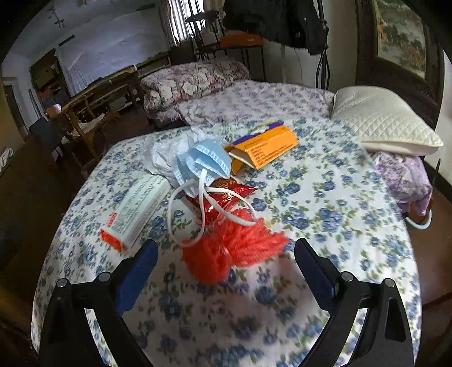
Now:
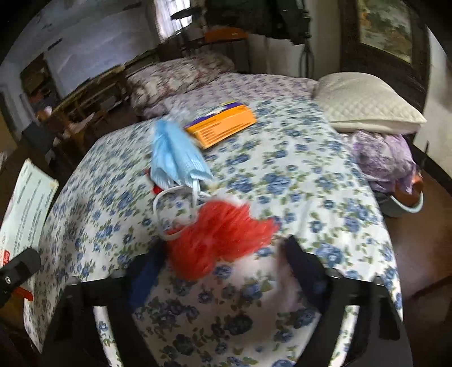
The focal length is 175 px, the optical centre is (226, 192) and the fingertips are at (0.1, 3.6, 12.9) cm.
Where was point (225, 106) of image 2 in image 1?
[268, 125]
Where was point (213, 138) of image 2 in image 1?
[261, 160]
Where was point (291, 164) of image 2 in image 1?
[341, 199]
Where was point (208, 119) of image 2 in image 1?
[255, 138]
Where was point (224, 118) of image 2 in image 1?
[269, 138]
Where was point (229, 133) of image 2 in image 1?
[274, 156]
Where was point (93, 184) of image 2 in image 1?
[113, 201]
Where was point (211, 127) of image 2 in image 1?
[259, 147]
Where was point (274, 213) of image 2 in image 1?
[331, 251]
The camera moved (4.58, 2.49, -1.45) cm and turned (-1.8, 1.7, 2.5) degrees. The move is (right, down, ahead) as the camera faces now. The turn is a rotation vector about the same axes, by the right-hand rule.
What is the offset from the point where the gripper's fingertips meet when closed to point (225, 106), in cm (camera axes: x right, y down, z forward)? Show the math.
In image 1: (268, 125)
Lens distortion: too large to triangulate
Depth by eye ~ 21.4 cm
Right of the camera ~ -0.2 cm
Down from the camera ~ -11.5 cm
From the fingertips = (right, down, depth) - fingertips = (-0.2, -11.5, 21.4) - (0.1, 3.6, 12.9) = (-0.3, -15.1, 8.5) cm
Would the fingertips close on that exact spot? no
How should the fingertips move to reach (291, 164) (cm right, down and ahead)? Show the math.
In image 1: (341, 199)
Lens distortion: too large to triangulate
Depth by eye ~ 16.8 cm
Right of the camera ~ 6.6 cm
Down from the camera ~ -2.8 cm
From the fingertips = (right, down, depth) - fingertips = (6.6, -2.8, 16.8) - (0.1, 3.6, 12.9) = (6.5, -6.4, 3.9) cm
Would the fingertips close on that exact spot? no
